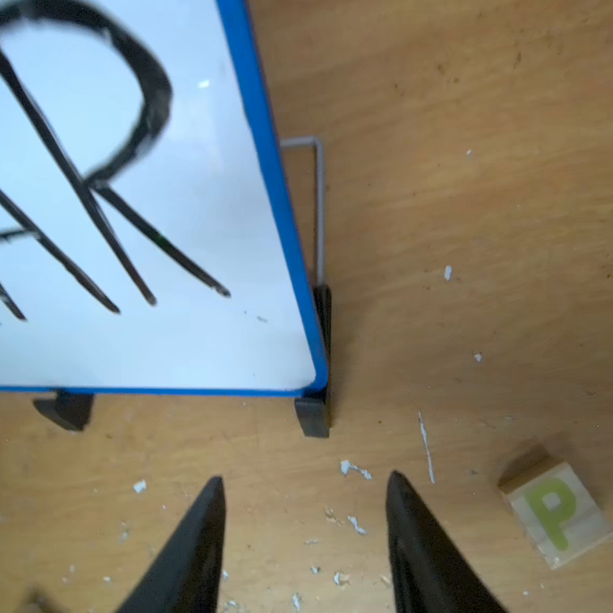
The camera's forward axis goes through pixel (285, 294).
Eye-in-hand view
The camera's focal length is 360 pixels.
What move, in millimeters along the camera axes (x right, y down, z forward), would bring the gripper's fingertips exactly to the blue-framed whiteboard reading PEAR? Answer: -89, -73, 30
